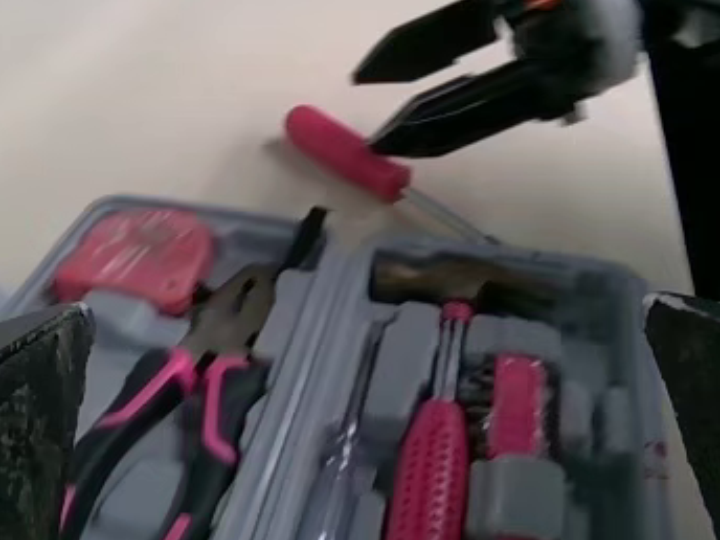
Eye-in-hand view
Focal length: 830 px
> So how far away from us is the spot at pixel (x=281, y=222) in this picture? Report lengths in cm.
36.6
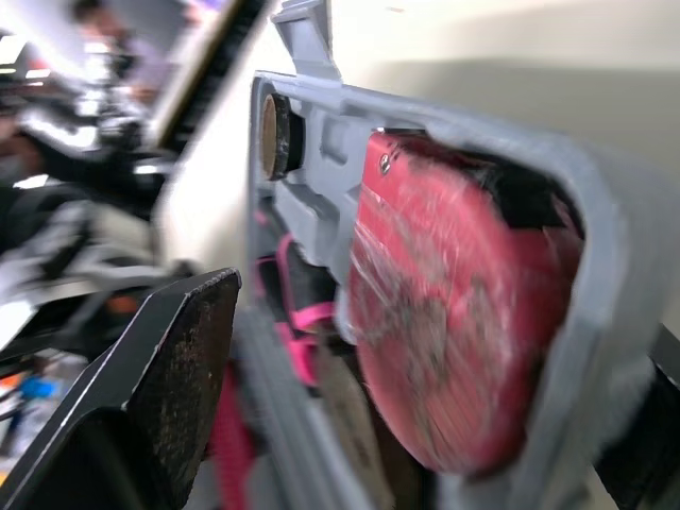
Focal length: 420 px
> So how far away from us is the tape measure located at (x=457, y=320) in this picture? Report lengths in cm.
6.9
